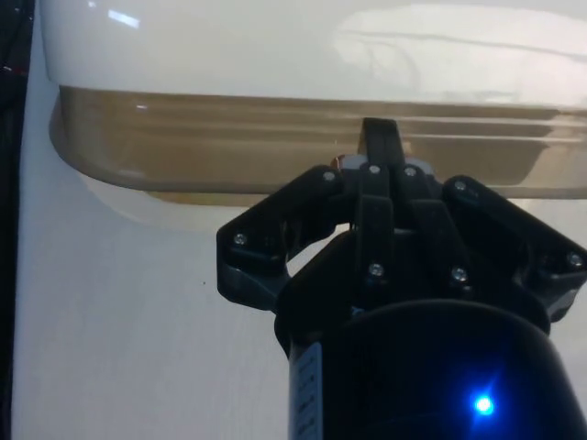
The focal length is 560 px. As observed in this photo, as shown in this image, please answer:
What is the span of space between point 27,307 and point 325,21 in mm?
480

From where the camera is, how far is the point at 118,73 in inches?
9.26

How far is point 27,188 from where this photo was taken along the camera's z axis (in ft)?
1.740

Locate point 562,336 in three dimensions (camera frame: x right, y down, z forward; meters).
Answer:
(0.307, 0.123, 0.647)

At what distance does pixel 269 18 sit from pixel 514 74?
112mm

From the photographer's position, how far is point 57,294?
57.6 cm

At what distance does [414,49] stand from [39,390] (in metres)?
0.567

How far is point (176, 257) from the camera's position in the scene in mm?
571

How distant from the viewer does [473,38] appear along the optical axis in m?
0.243

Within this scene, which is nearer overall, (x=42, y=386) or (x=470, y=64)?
(x=470, y=64)

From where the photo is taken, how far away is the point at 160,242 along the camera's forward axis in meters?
0.563

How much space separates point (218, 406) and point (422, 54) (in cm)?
51.9

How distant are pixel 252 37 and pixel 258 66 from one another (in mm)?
12

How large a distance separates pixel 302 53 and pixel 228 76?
0.033m

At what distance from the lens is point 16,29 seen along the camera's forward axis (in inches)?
47.06

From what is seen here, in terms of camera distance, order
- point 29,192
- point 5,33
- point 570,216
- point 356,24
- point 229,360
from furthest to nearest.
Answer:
1. point 5,33
2. point 229,360
3. point 570,216
4. point 29,192
5. point 356,24

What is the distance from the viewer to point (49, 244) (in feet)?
1.815

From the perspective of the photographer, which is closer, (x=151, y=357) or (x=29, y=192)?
(x=29, y=192)

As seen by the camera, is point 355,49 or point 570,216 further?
point 570,216

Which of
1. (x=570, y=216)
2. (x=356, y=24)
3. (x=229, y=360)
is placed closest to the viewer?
(x=356, y=24)

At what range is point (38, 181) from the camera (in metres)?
0.528

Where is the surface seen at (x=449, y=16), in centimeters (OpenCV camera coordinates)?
(6.5, -9.1, 23.8)

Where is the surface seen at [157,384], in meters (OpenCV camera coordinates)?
(-0.155, 0.175, 0.633)
